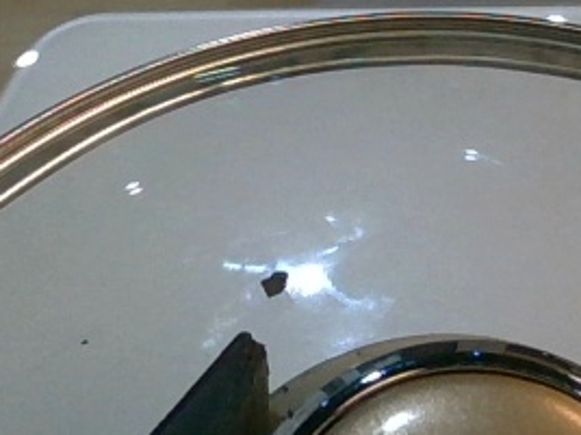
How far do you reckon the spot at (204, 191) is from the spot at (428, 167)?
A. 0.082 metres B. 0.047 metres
B.
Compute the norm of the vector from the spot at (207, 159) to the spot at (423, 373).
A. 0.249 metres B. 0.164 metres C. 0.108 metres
C.
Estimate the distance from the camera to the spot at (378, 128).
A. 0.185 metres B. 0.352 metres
A.
